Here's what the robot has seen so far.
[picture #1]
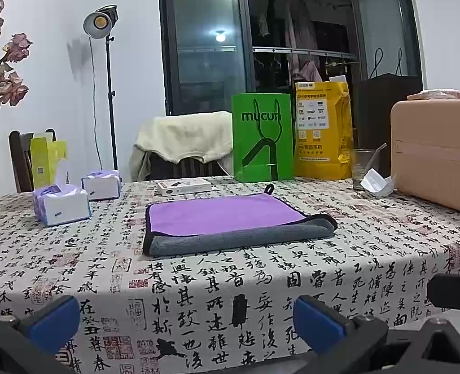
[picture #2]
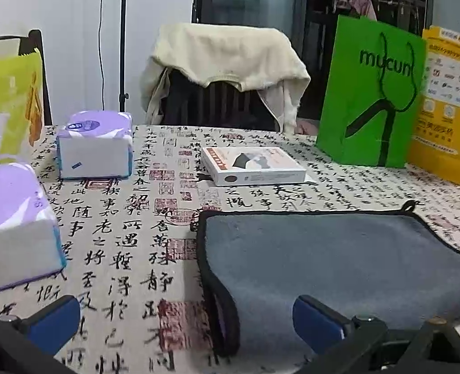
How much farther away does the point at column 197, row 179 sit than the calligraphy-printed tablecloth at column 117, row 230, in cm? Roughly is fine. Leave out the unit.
13

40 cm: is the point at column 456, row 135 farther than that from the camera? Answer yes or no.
yes

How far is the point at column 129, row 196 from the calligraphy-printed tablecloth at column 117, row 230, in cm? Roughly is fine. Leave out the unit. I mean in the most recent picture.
8

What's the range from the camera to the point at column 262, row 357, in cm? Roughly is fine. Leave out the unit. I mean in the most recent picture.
19

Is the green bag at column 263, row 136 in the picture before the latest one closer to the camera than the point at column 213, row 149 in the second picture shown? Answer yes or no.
no

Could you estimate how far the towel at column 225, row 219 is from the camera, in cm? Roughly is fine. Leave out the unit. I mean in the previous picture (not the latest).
60

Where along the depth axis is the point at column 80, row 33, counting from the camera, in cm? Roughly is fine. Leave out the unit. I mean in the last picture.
139

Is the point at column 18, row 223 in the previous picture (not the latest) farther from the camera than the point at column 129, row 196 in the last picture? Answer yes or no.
yes

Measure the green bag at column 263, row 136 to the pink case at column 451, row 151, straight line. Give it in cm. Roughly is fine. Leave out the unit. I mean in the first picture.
56

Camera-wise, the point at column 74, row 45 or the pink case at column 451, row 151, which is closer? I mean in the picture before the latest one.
pink case at column 451, row 151

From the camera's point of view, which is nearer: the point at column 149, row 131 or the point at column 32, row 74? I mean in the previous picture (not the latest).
point at column 32, row 74

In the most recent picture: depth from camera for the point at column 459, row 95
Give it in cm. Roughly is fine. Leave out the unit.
55

